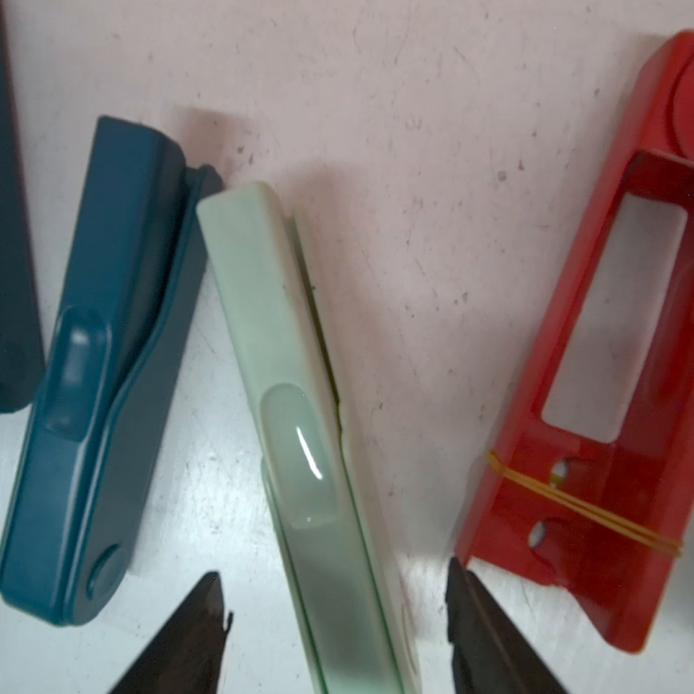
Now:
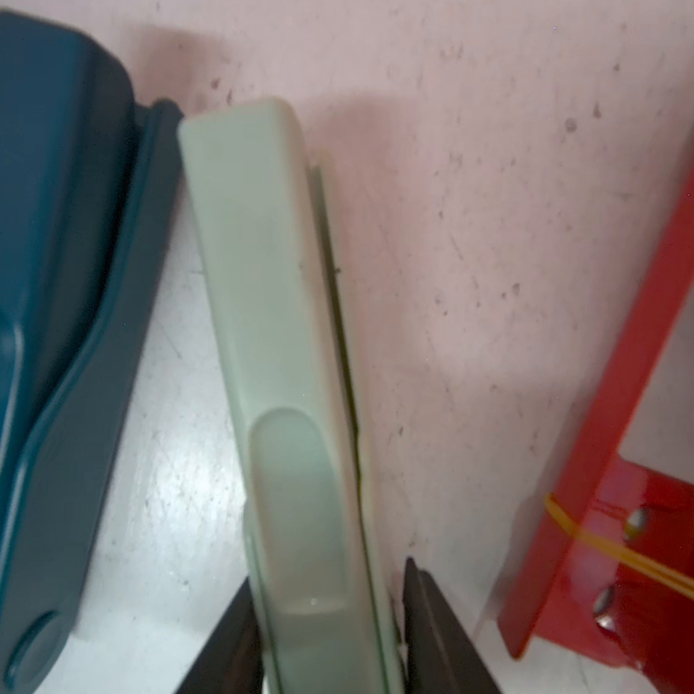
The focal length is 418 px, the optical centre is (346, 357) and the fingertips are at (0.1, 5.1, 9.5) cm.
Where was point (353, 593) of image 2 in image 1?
[341, 513]
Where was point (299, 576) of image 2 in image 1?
[301, 501]
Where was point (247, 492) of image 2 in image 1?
[262, 448]
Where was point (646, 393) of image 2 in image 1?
[559, 371]
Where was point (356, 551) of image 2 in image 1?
[341, 484]
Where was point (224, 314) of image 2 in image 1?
[235, 322]
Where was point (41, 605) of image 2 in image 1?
[110, 539]
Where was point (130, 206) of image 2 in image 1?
[181, 241]
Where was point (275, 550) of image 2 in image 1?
[283, 483]
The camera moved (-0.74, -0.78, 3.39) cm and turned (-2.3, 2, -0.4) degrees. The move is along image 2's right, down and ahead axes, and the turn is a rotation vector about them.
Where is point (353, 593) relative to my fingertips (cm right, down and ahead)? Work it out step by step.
Match in image 1: (341, 513)
Lens distortion: small
With the camera's turn undone = (341, 513) rotated by (2.3, -2, 0.4) degrees = (326, 494)
Disparity in y = 494 − 593 = -99 px
Pixels from centre = 494 − 357 = 137 px
Depth = (focal length × move down − pixels from centre × move ahead) ÷ disparity = (418 × (-0.78) − 137 × 3.39) ÷ (-99) = (-326.04 − 464.43) ÷ (-99) = -790.47 ÷ (-99) = 8.0 cm
Right of the camera ≈ 0.1 cm
Down from the camera ≈ 4.2 cm
Offset = (right, down, depth) − fingertips = (0.1, 4.2, 8.0) − (0.1, 5.1, 9.5) = (0.0, -0.9, -1.5) cm
Would the fingertips close on that exact spot? maybe
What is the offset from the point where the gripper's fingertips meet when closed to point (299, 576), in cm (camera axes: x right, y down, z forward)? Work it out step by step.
Match in image 1: (301, 501)
Lens distortion: small
With the camera's turn undone = (301, 501) rotated by (2.3, -2, 0.4) degrees = (286, 483)
Disparity in y = 483 − 576 = -93 px
Pixels from centre = 483 − 357 = 126 px
Depth = (focal length × move down − pixels from centre × move ahead) ÷ disparity = (418 × (-0.78) − 126 × 3.39) ÷ (-93) = (-326.04 − 427.14) ÷ (-93) = -753.18 ÷ (-93) = 8.1 cm
Right of the camera ≈ -0.9 cm
Down from the camera ≈ 4.0 cm
Offset = (right, down, depth) − fingertips = (-0.9, 4.0, 8.1) − (0.1, 5.1, 9.5) = (-1.0, -1.1, -1.4) cm
Would the fingertips close on that exact spot? maybe
